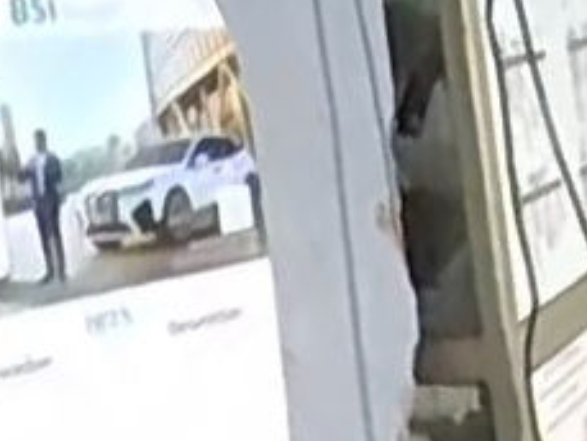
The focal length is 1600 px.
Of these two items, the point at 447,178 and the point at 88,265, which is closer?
the point at 88,265

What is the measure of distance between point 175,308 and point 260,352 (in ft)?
0.323

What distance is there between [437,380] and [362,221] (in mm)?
276

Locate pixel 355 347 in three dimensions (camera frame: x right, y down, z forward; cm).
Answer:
(5.9, 12.2, 154.0)

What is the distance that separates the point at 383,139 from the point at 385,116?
0.079 ft

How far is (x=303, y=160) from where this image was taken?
58.41 inches

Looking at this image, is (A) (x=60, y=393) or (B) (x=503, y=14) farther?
(B) (x=503, y=14)

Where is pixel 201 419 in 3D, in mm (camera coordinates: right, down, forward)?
(-66, 143, 1162)

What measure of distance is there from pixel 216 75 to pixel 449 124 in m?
0.504

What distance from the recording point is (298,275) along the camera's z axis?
58.82 inches

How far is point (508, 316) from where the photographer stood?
166.0 centimetres

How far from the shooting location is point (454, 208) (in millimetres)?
1665

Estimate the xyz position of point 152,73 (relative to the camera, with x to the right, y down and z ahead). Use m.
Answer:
(-0.096, -0.101, 1.123)

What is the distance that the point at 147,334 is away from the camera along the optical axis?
1126 millimetres

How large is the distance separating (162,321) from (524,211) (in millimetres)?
612

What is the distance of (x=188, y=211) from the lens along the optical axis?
114.9cm

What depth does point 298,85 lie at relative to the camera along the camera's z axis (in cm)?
147.3

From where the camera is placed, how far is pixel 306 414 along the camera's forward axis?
4.951 feet

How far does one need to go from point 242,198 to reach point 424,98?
49.2 cm

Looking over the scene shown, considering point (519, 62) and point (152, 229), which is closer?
point (152, 229)

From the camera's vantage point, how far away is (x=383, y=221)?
158.0cm
